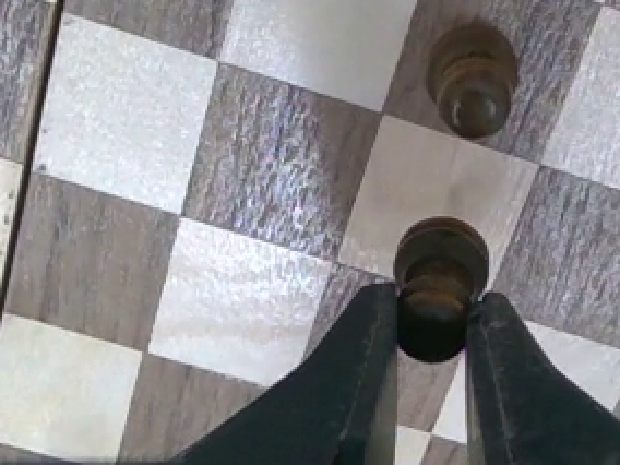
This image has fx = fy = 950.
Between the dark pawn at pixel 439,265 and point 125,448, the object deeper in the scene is point 125,448.
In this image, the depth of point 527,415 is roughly 9.0cm.
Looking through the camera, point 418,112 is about 16.7cm away.
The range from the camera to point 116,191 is 18.1cm.
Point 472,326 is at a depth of 12.8cm.
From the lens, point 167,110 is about 17.3cm away.
